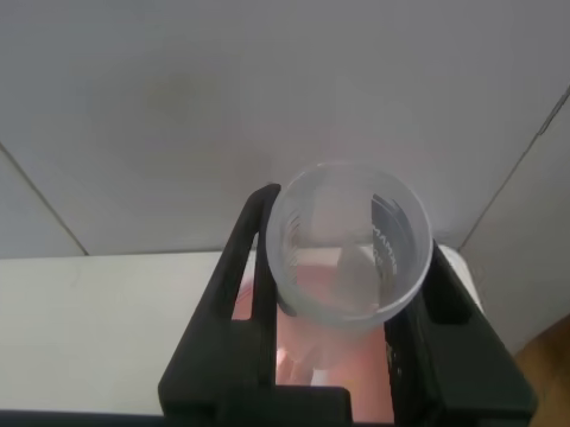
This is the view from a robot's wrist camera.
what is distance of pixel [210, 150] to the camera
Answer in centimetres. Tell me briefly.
Somewhere near 28.7 centimeters.
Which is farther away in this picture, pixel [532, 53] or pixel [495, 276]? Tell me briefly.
Pixel [495, 276], by depth.
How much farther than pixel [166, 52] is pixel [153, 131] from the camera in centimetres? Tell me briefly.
4.6 centimeters more distance.
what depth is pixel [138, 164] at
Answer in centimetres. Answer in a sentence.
It's 29.4 centimeters away.
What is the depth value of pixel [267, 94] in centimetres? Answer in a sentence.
Its depth is about 25.2 centimeters.
